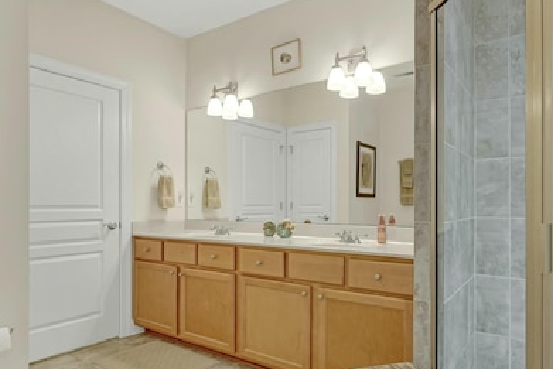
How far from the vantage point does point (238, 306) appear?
8.28 feet

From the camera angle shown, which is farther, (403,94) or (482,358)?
(403,94)

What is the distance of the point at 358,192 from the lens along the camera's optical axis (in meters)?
2.60

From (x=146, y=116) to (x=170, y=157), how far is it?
1.31 feet

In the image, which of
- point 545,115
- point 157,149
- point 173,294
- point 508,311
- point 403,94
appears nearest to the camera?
point 545,115

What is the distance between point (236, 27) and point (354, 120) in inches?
57.5

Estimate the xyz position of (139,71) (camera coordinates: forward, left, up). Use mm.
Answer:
(3411, 1126, 931)

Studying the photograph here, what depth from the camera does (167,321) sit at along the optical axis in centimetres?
296

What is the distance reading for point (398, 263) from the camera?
6.10ft

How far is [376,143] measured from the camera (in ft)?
8.21

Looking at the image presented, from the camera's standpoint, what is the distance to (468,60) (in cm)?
171

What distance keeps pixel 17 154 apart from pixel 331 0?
2191 millimetres

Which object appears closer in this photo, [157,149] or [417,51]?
[417,51]

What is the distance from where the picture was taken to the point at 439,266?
150 cm

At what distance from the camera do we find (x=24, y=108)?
189 cm

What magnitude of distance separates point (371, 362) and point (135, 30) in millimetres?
3104

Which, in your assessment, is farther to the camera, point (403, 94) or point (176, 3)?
point (176, 3)

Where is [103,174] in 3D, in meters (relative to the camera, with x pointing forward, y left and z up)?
(3.10, 1.30, 0.07)

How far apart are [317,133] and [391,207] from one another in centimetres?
78

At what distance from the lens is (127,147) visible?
3.24 metres

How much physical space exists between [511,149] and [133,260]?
2.88 metres

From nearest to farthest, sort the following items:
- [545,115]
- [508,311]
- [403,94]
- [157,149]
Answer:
[545,115]
[508,311]
[403,94]
[157,149]

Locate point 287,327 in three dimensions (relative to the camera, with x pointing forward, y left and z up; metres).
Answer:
(2.26, -0.07, -0.84)
